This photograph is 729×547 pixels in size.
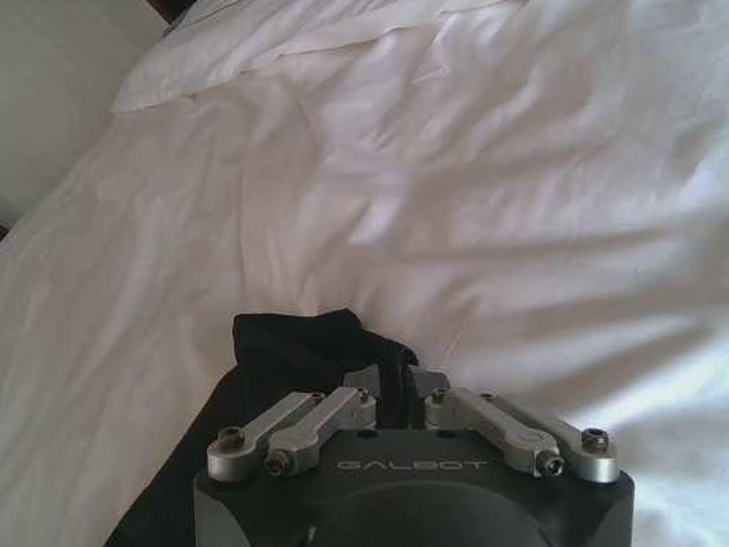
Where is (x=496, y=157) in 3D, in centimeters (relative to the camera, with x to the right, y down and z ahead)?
(8.5, -7.5, 34.7)

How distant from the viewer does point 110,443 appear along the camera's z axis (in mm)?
434

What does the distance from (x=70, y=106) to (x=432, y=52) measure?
3.342m

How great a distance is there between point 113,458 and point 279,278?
7.53 inches

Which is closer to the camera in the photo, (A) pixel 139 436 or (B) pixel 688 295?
(B) pixel 688 295

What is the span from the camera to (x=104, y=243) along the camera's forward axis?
0.760 m

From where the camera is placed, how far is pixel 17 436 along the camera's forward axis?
0.539 metres

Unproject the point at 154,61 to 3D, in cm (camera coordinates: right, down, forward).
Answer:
(-48.6, -49.2, 124.4)

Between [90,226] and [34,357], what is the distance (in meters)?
0.281

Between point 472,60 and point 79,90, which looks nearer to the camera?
point 472,60

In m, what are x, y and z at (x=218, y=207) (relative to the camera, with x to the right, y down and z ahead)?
(-0.158, -0.072, 0.590)

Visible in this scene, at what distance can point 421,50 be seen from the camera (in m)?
0.511

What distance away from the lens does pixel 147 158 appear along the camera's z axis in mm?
871

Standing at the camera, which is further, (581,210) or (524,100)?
(524,100)

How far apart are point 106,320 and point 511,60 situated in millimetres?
485

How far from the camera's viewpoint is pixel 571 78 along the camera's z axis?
1.116ft

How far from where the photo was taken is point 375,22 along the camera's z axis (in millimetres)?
576

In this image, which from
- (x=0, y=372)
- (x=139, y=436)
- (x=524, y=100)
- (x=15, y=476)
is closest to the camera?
(x=524, y=100)

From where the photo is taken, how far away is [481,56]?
0.441 meters

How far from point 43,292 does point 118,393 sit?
0.435 meters

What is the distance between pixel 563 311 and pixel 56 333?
617 millimetres

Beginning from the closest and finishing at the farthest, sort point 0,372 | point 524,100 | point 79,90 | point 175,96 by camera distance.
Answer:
point 524,100 → point 0,372 → point 175,96 → point 79,90

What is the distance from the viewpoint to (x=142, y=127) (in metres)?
1.148
